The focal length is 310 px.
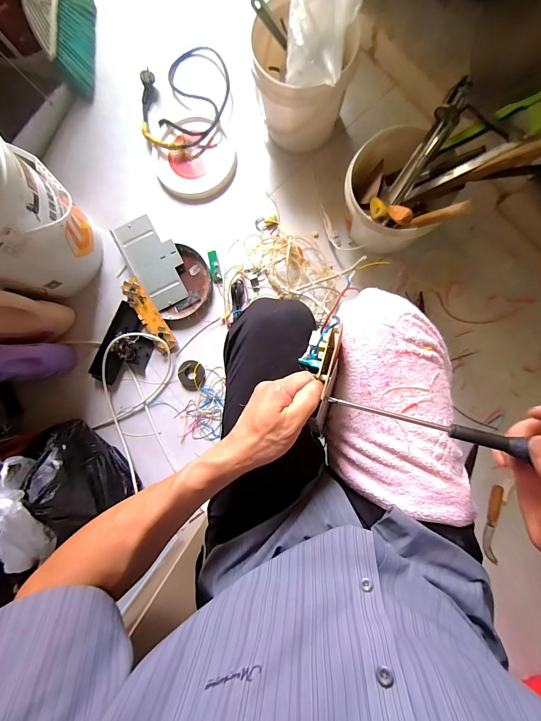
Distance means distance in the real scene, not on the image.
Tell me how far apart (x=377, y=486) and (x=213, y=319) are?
23.36 inches

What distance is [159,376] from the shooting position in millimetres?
826

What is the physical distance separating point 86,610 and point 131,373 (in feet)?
2.112

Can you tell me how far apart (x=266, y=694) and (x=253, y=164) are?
3.228ft

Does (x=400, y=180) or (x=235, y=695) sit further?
(x=400, y=180)

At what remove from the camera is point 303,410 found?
31.7cm

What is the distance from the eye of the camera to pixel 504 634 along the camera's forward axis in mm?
700

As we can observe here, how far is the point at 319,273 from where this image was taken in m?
0.803

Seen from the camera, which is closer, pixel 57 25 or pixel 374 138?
pixel 374 138

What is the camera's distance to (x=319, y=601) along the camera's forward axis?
26.1 cm

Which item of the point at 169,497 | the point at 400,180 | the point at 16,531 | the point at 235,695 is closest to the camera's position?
the point at 235,695

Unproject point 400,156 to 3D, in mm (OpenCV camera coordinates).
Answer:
(295, -462, 703)

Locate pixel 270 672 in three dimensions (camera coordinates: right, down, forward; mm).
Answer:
(0, 202, 200)

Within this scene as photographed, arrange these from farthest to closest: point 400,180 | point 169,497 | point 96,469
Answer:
point 96,469 → point 400,180 → point 169,497

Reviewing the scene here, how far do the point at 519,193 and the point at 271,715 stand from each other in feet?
3.178

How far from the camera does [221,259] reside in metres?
0.823

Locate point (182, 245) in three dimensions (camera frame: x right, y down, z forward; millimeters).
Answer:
(-233, -307, 824)

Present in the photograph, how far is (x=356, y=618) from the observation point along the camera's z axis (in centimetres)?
24.9

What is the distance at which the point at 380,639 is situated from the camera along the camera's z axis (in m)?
0.232

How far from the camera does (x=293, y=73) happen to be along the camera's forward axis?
2.051 feet

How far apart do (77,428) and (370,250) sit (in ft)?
2.727

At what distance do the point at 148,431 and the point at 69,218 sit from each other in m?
0.549

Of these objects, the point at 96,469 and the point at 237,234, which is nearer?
the point at 96,469
